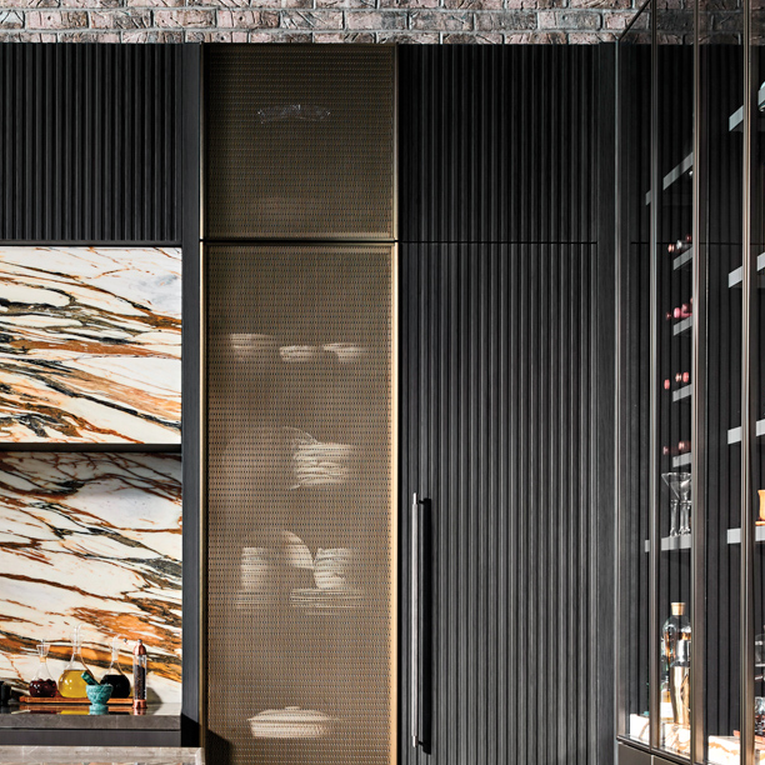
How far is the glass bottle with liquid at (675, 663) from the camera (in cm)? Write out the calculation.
Endpoints: (676, 601), (676, 722)
Physical size ≈ 30.9 cm
Size in the image = 722 − 601 = 121 px
Focal length ≈ 1380 px
Distance = focal length × physical size / size in the image = 1380 × 30.9 / 121 = 352.4 cm
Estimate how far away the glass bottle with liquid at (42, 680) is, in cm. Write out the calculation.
Endpoints: (42, 640), (41, 700)
Physical size ≈ 19.5 cm
Size in the image = √((42 − 41)² + (700 − 640)²) = 60 px
Distance = focal length × physical size / size in the image = 1380 × 19.5 / 60 = 448.5 cm
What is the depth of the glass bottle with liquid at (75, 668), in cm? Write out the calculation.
Endpoints: (76, 623), (75, 700)
Physical size ≈ 24.4 cm
Size in the image = √((76 − 75)² + (700 − 623)²) = 77 px
Distance = focal length × physical size / size in the image = 1380 × 24.4 / 77 = 437.3 cm
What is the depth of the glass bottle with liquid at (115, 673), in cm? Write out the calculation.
Endpoints: (112, 637), (130, 702)
Physical size ≈ 21.7 cm
Size in the image = √((130 − 112)² + (702 − 637)²) = 67 px
Distance = focal length × physical size / size in the image = 1380 × 21.7 / 67 = 447.0 cm
